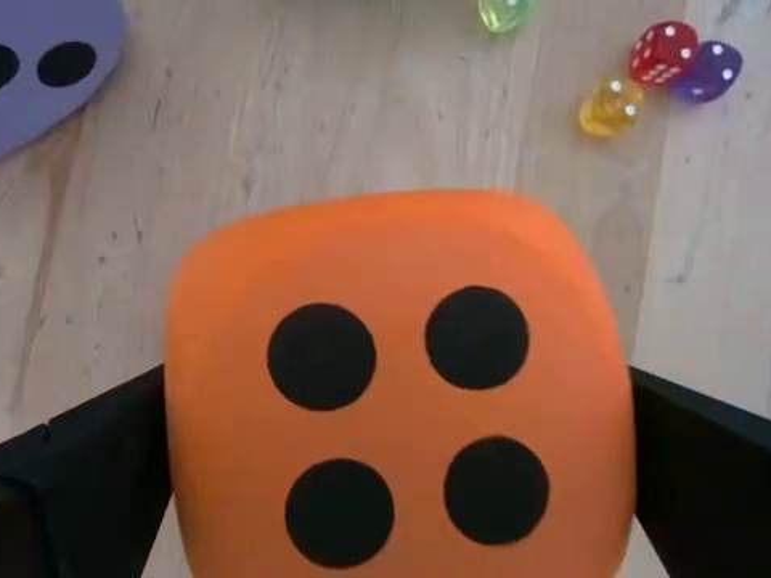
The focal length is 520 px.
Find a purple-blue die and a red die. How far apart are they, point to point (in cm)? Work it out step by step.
Purple-blue die: pixel (705, 82), depth ≈ 16.3 cm
Red die: pixel (669, 42), depth ≈ 16.1 cm
Difference across the image ≈ 1.7 cm
Depth difference = 16.3 − 16.1 = 0.2 cm
Straight-line distance = √(difference across the image² + depth difference²) = √(1.7² + 0.2²) = 1.7 cm
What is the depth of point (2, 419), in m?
0.158
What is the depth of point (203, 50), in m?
0.165
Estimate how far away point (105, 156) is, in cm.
16.2
